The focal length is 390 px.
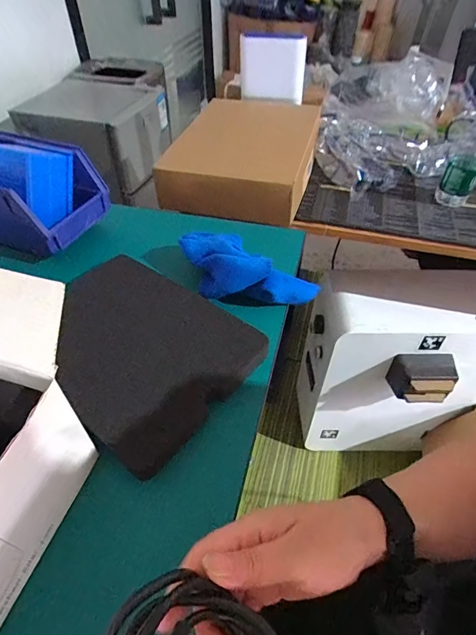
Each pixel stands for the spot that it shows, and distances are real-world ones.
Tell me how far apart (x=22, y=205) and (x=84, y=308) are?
0.164 meters

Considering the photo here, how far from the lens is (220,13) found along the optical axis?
85.33 inches

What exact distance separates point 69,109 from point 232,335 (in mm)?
1244

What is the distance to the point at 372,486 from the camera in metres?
0.299

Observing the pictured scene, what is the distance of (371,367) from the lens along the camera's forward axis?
2.808 ft

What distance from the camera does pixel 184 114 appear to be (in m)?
2.544

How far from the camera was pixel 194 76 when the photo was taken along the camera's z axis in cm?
233.1

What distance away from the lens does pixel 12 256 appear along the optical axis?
1.954ft

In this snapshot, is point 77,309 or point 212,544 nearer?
point 212,544

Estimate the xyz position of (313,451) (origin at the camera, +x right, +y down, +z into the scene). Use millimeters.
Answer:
(218, 388, 1139)

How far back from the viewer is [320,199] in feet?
2.566

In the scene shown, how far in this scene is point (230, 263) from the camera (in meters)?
0.499

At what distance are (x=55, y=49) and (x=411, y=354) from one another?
4.968ft

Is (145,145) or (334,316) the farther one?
(145,145)

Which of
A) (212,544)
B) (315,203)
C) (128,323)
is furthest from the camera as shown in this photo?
(315,203)

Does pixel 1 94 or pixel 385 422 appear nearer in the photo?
pixel 385 422

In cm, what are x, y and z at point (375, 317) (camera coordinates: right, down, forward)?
(28.2, 0.1, 80.8)

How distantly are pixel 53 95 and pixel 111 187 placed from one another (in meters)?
0.418

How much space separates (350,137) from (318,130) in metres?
0.076

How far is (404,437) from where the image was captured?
1080 mm

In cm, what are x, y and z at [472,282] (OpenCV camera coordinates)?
(54.7, -8.2, 91.8)

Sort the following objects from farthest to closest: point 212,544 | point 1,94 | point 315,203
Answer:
point 1,94, point 315,203, point 212,544

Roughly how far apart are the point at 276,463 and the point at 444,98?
38.51 inches
